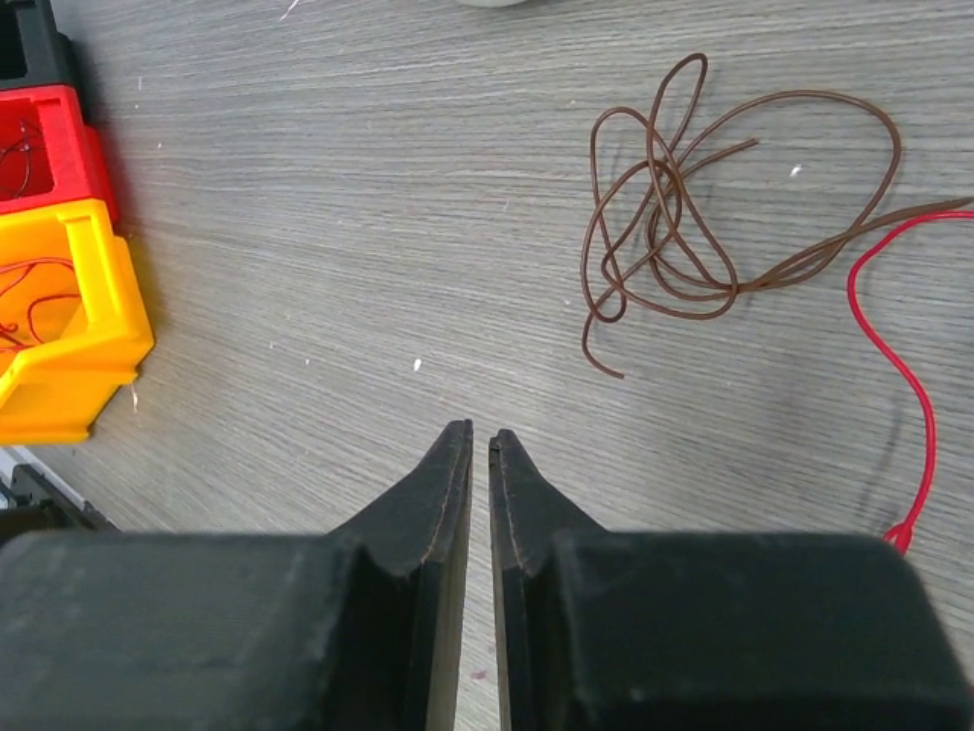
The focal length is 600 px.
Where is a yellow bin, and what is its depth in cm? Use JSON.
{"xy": [63, 259], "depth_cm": 43.8}
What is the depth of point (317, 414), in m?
0.320
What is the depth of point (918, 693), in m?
0.030
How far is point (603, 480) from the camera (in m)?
0.227
